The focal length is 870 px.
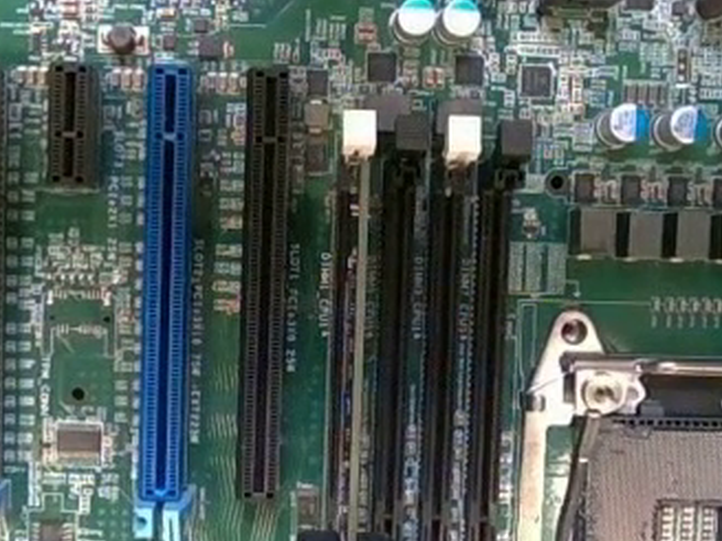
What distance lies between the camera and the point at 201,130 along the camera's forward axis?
18.5cm

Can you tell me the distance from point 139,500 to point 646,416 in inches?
4.34

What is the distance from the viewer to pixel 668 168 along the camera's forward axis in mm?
195

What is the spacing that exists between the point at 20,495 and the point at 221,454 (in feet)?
0.15

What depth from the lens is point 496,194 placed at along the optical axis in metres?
0.19

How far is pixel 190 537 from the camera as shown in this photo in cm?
18.6

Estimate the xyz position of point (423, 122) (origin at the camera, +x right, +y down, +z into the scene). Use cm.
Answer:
(1.2, -2.9, 17.3)

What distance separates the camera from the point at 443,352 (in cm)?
18.8

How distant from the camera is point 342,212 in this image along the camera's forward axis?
185mm

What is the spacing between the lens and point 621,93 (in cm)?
19.4

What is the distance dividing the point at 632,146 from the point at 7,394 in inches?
5.77

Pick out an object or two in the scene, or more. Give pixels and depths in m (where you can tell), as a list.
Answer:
- open processor socket [701, 517]: 0.196 m
- ram [359, 418]
- white latch [359, 133]: 0.170 m

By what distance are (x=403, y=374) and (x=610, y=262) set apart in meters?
0.05

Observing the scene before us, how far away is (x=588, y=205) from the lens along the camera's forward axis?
0.634 ft

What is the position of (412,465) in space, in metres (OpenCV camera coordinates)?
(0.011, 0.042, 0.189)
